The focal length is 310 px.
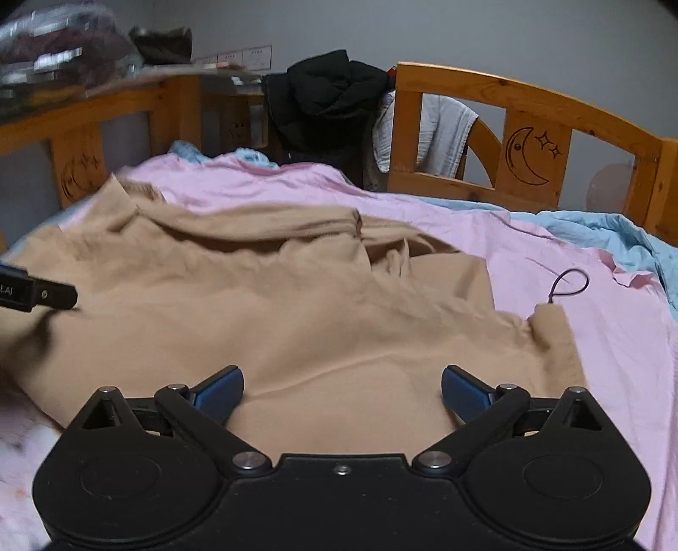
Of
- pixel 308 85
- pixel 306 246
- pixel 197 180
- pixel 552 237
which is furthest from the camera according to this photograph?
pixel 308 85

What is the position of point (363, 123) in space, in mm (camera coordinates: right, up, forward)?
(54, 455, 782)

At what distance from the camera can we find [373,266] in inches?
10.49

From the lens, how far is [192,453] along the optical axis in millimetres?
53

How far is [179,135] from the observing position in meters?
0.617

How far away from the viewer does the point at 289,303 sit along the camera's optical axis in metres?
0.203

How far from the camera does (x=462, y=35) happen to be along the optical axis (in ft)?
4.626

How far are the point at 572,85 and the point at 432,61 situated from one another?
0.922 meters

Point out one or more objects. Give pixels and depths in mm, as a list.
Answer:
- crumpled blue blanket (615,241): 371 mm

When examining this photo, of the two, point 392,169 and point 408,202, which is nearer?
point 408,202

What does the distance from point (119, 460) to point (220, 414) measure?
0.058 metres

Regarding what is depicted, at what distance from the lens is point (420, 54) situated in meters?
1.582

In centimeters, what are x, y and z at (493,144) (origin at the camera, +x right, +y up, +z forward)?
(42.7, 41.8, 77.1)

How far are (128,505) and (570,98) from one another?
0.615 metres

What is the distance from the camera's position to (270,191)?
1.462ft

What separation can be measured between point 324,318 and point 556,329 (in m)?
0.156

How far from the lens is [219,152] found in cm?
81.3

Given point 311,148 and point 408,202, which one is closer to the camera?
point 408,202
